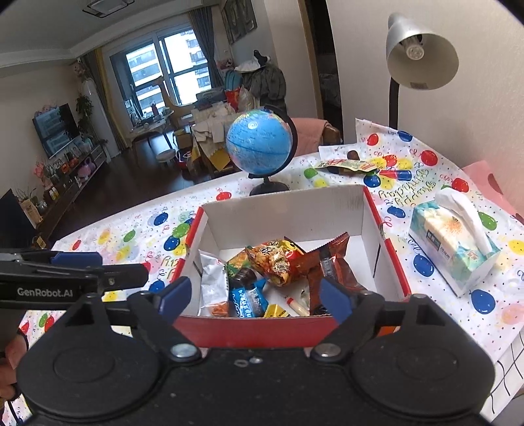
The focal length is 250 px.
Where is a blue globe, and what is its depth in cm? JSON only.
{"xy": [259, 141], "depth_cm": 44.4}
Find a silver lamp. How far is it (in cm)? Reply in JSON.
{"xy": [422, 61], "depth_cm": 28.9}
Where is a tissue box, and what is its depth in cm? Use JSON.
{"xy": [441, 232], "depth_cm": 29.4}
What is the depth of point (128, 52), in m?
3.409
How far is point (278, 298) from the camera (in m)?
0.364
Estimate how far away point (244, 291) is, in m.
0.336
